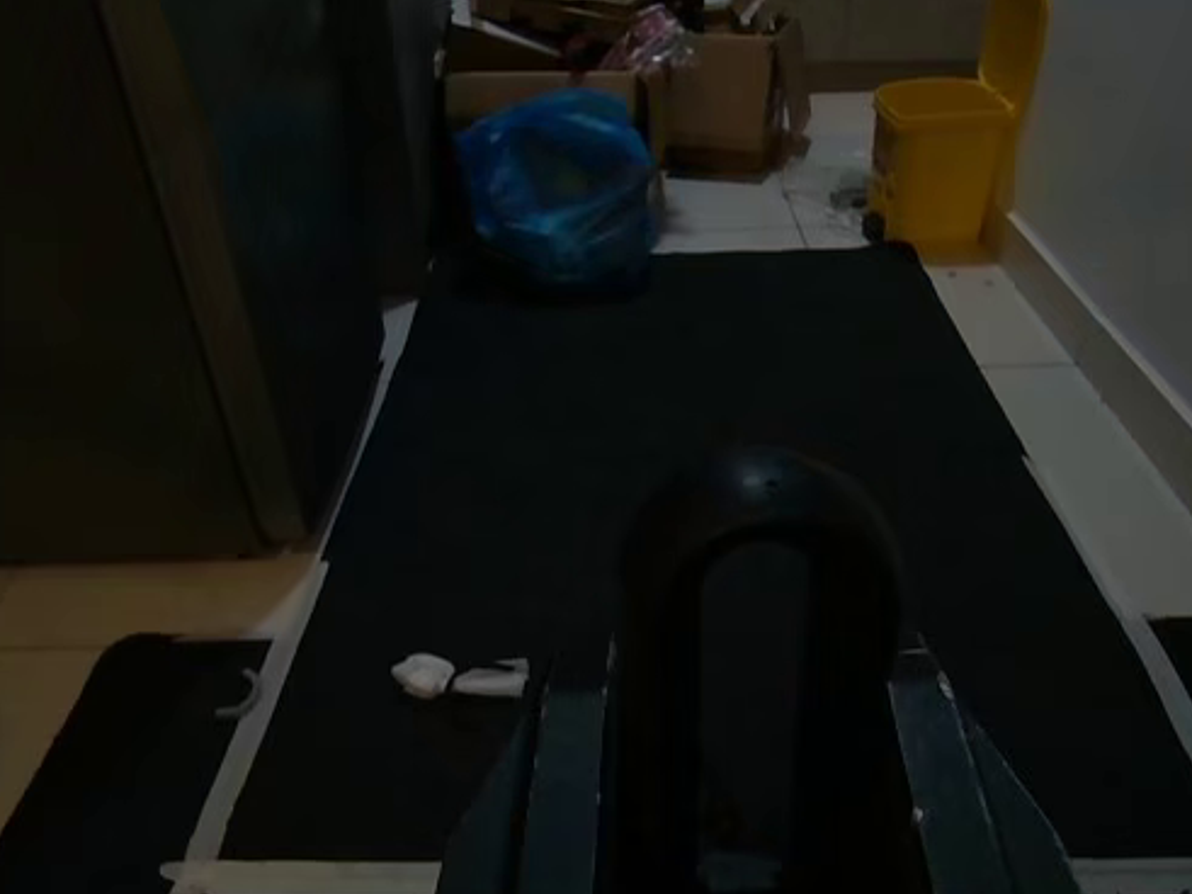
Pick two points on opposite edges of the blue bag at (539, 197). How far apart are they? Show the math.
True size ≈ 30.4 cm
Edge pixels: (474, 212), (654, 172)
Size in pixels = √((654 - 474)² + (212 - 172)²) = 184 px
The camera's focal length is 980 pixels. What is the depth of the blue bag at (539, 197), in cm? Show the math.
Distance = focal length · true size / size in pixels = 980 · 30.4 / 184 = 161.9 cm
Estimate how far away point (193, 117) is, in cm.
85.8
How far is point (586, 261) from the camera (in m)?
1.610
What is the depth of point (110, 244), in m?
0.901
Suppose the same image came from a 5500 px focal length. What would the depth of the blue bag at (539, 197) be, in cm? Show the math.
Distance = focal length · true size / size in pixels = 5500 · 30.4 / 184 = 908.7 cm
